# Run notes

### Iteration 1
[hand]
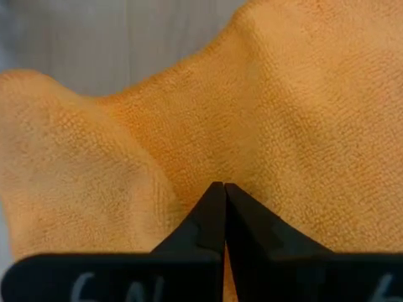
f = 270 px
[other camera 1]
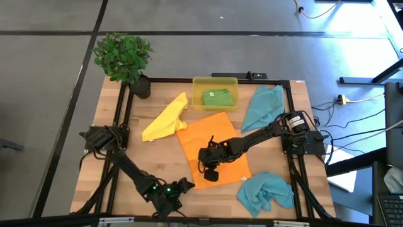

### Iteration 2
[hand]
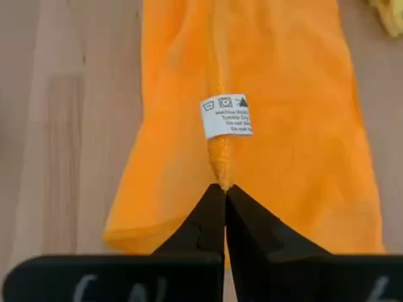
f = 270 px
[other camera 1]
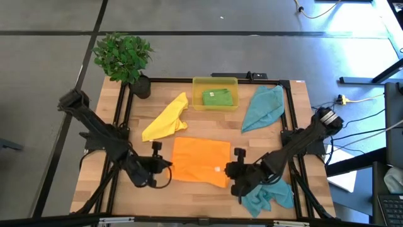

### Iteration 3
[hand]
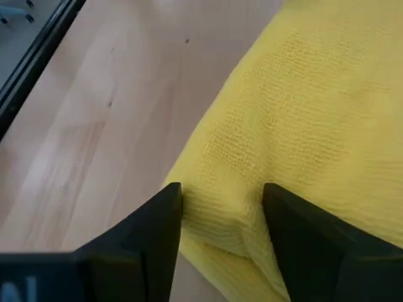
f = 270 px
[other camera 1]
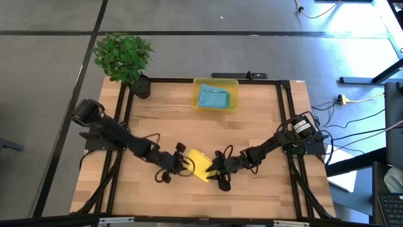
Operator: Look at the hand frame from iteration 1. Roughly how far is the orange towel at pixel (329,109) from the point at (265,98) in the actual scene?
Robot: 2.6 centimeters
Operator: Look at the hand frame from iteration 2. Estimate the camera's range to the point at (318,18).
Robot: About 29.8 centimeters from the camera.
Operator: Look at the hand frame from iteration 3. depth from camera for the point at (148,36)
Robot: Approximately 22.6 centimeters.
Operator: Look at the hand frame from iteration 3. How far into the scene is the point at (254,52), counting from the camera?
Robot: I'd estimate 13.8 centimeters.
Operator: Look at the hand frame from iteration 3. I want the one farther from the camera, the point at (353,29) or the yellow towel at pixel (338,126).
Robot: My answer is the point at (353,29).
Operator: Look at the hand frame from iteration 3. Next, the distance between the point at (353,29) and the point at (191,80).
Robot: Just about 9.6 centimeters.
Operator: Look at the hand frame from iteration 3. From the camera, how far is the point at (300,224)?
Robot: It's 7.7 centimeters away.
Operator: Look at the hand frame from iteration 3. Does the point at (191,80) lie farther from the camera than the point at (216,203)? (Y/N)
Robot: Y.
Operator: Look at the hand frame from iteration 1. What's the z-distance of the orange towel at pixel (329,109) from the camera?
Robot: It's roughly 11.1 centimeters from the lens.
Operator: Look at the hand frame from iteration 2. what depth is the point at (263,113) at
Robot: I'd estimate 25.4 centimeters.
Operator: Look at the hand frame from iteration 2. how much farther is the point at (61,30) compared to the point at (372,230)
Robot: 4.7 centimeters, approximately.
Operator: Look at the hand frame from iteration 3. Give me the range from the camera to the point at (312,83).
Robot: It's roughly 13.3 centimeters from the lens.
